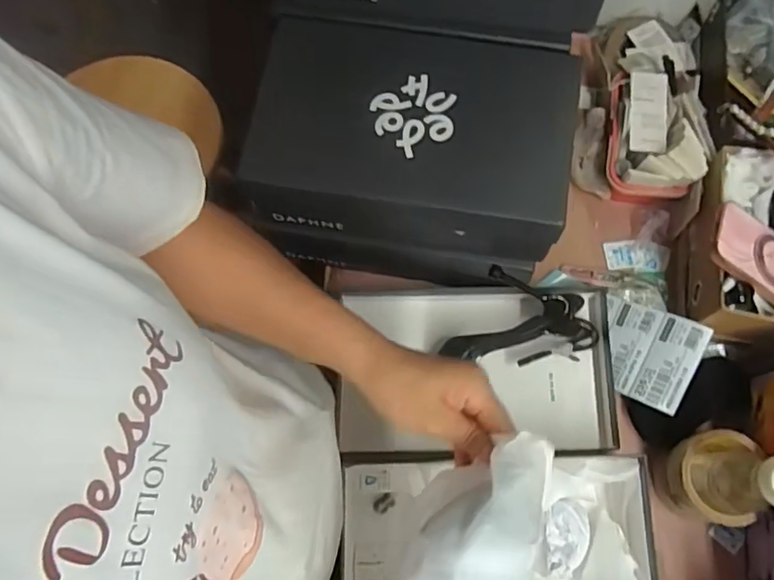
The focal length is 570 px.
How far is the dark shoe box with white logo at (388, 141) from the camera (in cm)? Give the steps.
Edge pixels: (250, 120), (572, 162)
True span ~ 32.4 cm
Span in the image = sqrt((572 - 250)**2 + (162 - 120)**2) = 325 px
Distance = focal length * true span / span in the image = 570 * 32.4 / 325 = 56.8 cm
